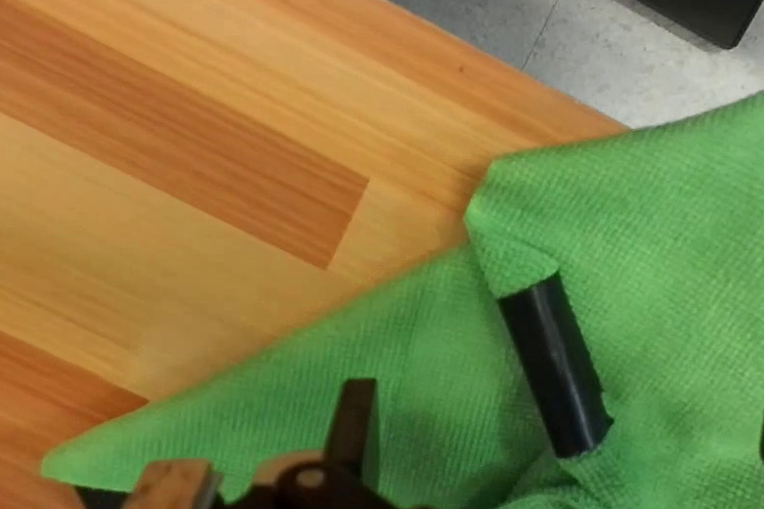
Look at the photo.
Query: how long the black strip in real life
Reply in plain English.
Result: That's around 5.1 cm.
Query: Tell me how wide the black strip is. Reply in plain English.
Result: Close to 1.9 cm.
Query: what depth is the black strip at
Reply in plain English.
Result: Somewhere near 20.2 cm.
